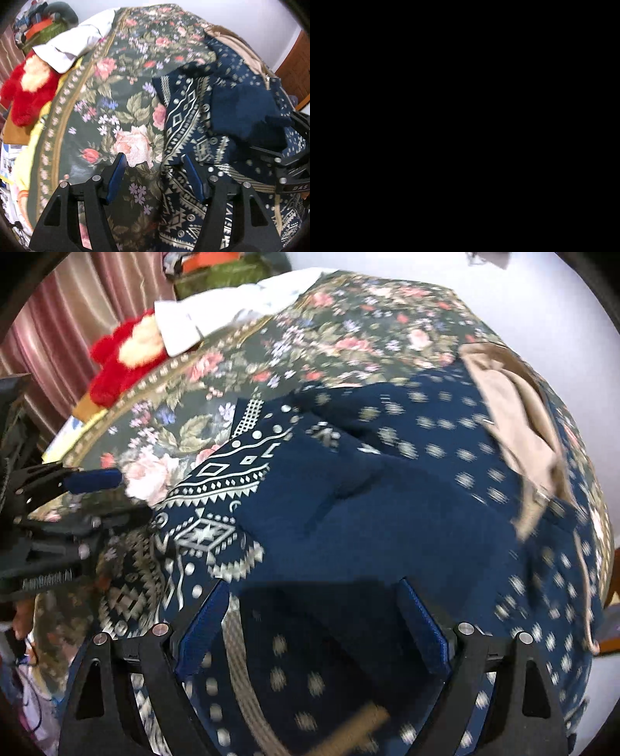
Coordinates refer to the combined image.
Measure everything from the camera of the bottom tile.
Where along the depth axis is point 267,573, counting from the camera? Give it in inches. 6.0 in
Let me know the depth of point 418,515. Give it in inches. 5.2 in
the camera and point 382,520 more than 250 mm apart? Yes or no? No
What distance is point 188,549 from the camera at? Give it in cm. 16.6 cm
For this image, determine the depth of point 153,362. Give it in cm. 29.3 cm
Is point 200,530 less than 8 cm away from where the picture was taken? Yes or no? No
